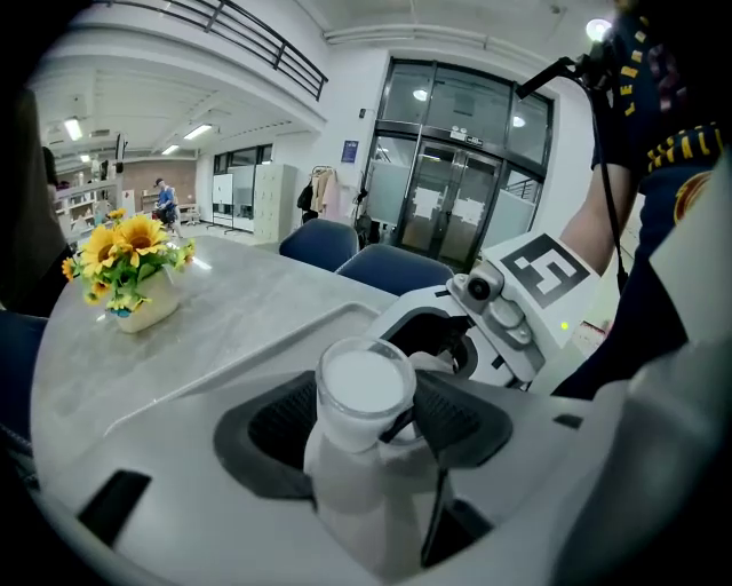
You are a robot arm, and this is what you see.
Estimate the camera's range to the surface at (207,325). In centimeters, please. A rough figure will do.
Roughly 22 cm.
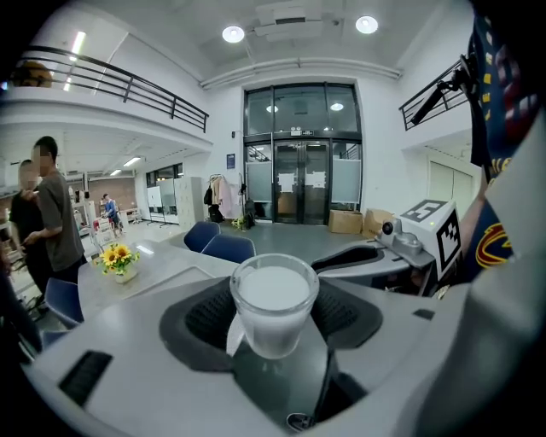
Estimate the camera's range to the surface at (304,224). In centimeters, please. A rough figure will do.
Roughly 383 cm.
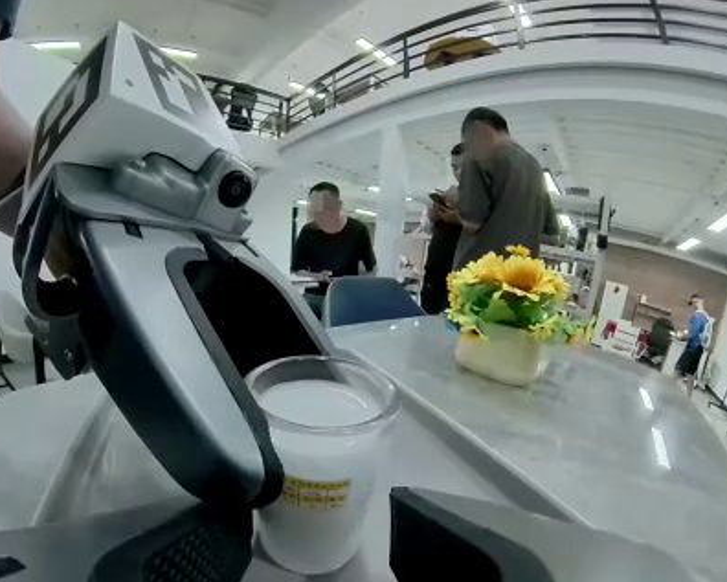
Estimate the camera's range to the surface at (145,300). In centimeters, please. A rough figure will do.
Roughly 8 cm.
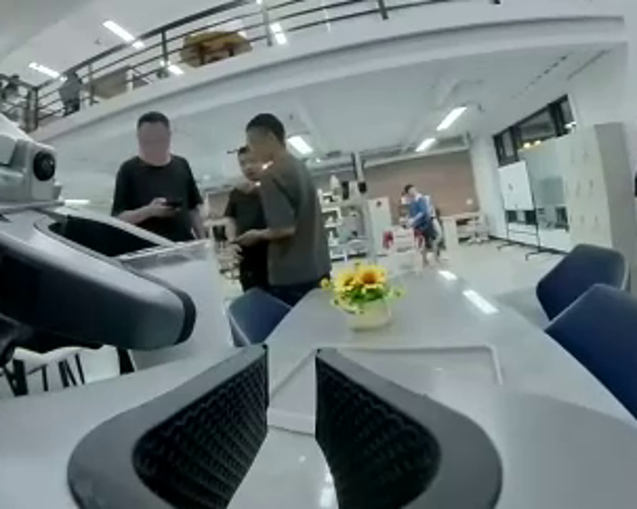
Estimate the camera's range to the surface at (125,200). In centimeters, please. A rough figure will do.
Roughly 149 cm.
